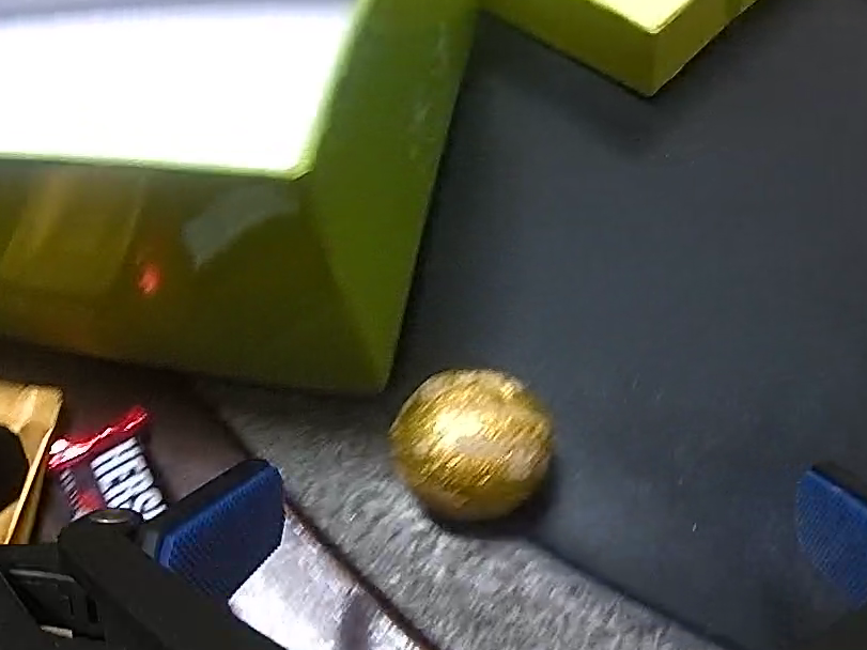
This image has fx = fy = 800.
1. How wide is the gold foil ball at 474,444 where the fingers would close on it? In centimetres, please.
3.8
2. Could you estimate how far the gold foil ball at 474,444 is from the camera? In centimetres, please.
17.9
